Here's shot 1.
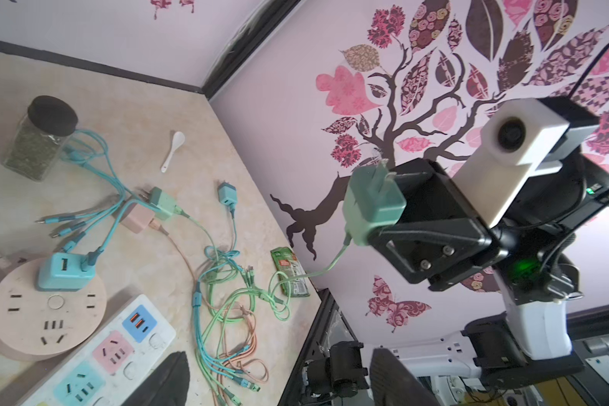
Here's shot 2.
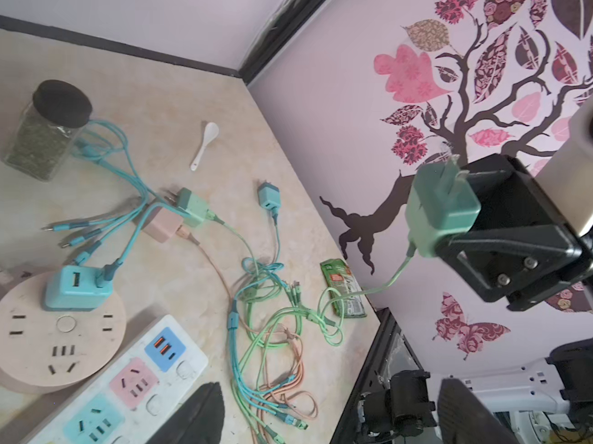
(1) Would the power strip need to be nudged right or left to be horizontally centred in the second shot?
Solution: right
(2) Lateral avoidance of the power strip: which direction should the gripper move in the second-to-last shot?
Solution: right
